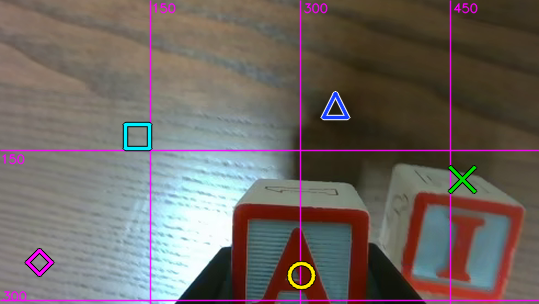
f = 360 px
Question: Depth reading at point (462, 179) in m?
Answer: approximately 0.110 m

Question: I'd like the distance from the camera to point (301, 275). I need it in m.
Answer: approximately 0.078 m

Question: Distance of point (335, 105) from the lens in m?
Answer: approximately 0.122 m

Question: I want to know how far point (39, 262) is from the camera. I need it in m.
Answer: approximately 0.153 m

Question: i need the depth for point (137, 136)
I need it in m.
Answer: approximately 0.136 m

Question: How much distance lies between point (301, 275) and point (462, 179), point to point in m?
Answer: approximately 0.066 m

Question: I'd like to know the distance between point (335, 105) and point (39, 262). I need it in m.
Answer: approximately 0.137 m

